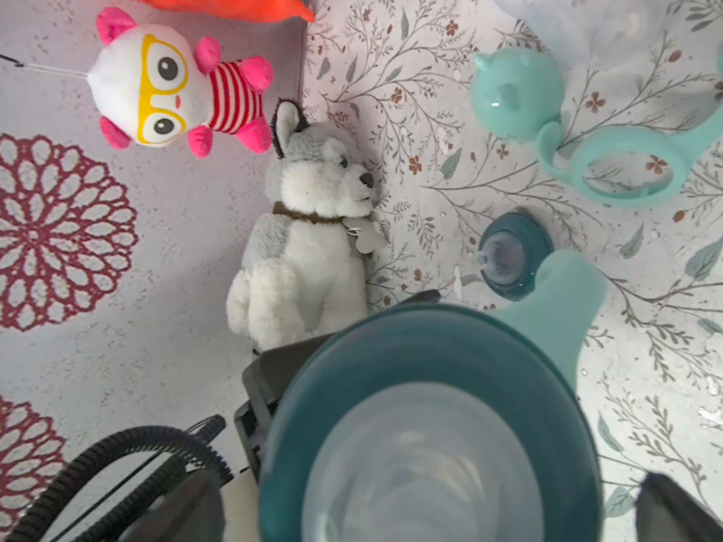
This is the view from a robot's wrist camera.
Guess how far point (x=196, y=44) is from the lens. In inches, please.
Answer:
~22.2 in
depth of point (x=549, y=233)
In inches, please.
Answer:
~14.3 in
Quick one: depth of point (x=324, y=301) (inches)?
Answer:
~20.7 in
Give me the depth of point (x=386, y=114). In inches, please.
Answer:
~20.1 in
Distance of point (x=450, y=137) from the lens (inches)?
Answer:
~17.3 in
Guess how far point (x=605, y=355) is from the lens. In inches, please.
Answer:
~13.1 in
